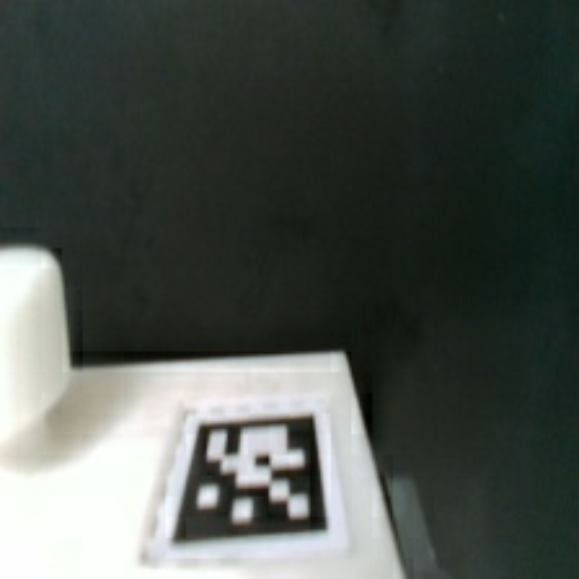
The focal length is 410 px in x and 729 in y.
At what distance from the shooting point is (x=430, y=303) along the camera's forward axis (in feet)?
0.298

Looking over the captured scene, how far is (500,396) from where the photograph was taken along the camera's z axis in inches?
3.72

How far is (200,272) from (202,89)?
0.022 metres

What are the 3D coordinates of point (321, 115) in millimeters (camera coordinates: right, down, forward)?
(6, -20, 84)

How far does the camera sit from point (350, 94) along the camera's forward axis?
0.084m

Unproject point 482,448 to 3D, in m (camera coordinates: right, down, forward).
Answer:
(0.044, 0.022, 0.096)

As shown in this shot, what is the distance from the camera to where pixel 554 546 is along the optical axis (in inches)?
3.95

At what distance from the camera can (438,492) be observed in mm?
97

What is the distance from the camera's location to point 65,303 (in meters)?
0.088

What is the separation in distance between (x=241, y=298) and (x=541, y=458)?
0.074 metres

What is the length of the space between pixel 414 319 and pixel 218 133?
4.8 cm

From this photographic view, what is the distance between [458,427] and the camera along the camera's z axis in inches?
3.74

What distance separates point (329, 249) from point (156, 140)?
1.51 inches

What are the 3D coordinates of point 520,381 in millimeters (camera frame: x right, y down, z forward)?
(52, 12, 94)

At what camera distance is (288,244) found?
88mm

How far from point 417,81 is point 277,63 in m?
0.029

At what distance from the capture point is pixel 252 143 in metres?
0.085
